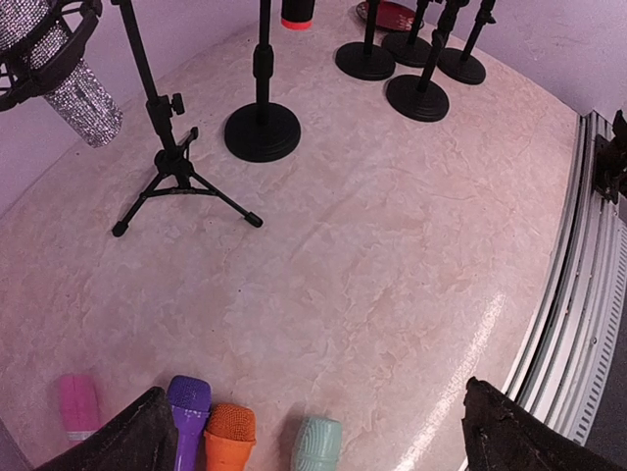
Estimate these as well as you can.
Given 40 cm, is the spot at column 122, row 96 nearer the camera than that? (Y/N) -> N
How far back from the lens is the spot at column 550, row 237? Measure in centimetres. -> It's 44.3 cm away.
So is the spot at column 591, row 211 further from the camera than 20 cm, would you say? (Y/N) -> Y
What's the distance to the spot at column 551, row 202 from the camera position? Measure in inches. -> I'd say 18.7 in.
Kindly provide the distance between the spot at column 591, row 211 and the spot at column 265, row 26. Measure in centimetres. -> Close to 59.5 cm.
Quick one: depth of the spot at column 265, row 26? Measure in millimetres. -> Depth: 325 mm.
